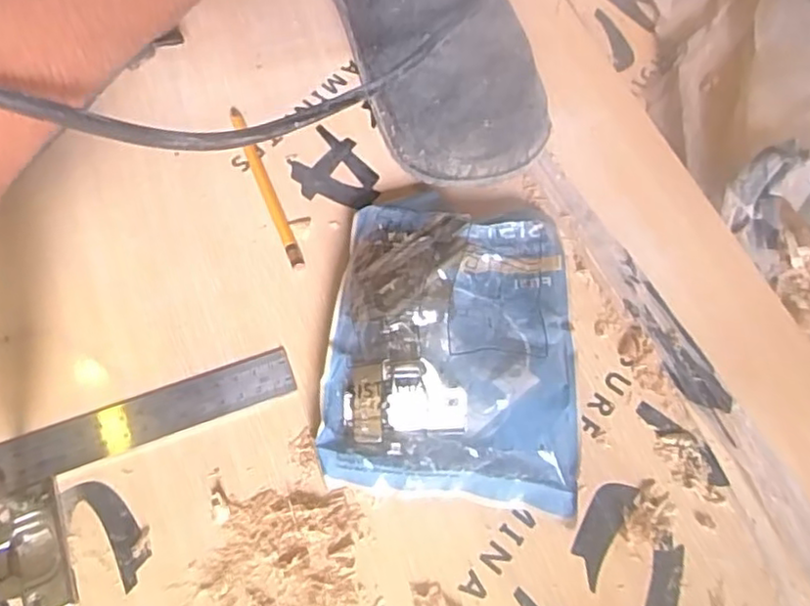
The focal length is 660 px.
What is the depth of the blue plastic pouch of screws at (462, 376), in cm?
34.7
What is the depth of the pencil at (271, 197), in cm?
40.4
